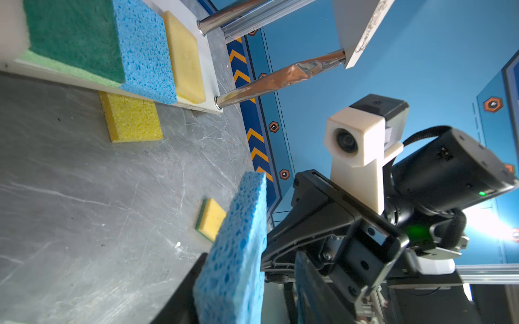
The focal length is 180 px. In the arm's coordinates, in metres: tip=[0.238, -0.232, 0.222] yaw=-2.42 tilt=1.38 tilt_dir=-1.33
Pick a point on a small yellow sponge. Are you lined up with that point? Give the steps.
Small yellow sponge: pixel (130, 114)
Going straight down, the gripper lands at: (31, 276)
Offset right in the image ~ 0.006 m
Offset up in the image ~ 0.188 m
Image right, in the arm's axes = (cos(yaw), sin(yaw)) = (cos(-2.42), sin(-2.42)) = (-0.751, -0.661)
Image up, in the arm's axes = (-sin(yaw), cos(yaw)) = (0.661, -0.751)
Move = offset right * image right + offset up * image up = 0.006 * (-0.751, -0.661) + 0.188 * (0.661, -0.751) = (0.120, -0.145) m
Target = tip + move = (0.238, -0.232) + (0.120, -0.145) = (0.358, -0.377) m
Length of the move = sqrt(0.120**2 + (-0.145)**2) = 0.188 m
Lined up (within 0.02 m)? 0.188 >= 0.02, so no
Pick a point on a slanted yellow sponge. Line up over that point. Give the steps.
Slanted yellow sponge: pixel (182, 44)
Going straight down, the gripper lands at: (31, 276)
Offset right in the image ~ -0.004 m
Offset up in the image ~ 0.299 m
Image right, in the arm's axes = (cos(yaw), sin(yaw)) = (cos(-2.42), sin(-2.42)) = (-0.751, -0.661)
Image up, in the arm's axes = (-sin(yaw), cos(yaw)) = (0.661, -0.751)
Move = offset right * image right + offset up * image up = -0.004 * (-0.751, -0.661) + 0.299 * (0.661, -0.751) = (0.201, -0.222) m
Target = tip + move = (0.238, -0.232) + (0.201, -0.222) = (0.439, -0.454) m
Length of the move = sqrt(0.201**2 + (-0.222)**2) = 0.299 m
Lined up already (within 0.02 m)? 0.299 >= 0.02, so no
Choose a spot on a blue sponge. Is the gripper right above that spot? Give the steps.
Blue sponge: pixel (141, 29)
Going straight down, the gripper lands at: (31, 276)
Offset right in the image ~ -0.053 m (measured in the arm's xy plane; from this camera angle, the point appears right of the landing spot)
Offset up in the image ~ 0.242 m
Image right, in the arm's axes = (cos(yaw), sin(yaw)) = (cos(-2.42), sin(-2.42)) = (-0.751, -0.661)
Image up, in the arm's axes = (-sin(yaw), cos(yaw)) = (0.661, -0.751)
Move = offset right * image right + offset up * image up = -0.053 * (-0.751, -0.661) + 0.242 * (0.661, -0.751) = (0.200, -0.147) m
Target = tip + move = (0.238, -0.232) + (0.200, -0.147) = (0.438, -0.379) m
Length of the move = sqrt(0.200**2 + (-0.147)**2) = 0.248 m
Lined up (within 0.02 m)? 0.248 >= 0.02, so no
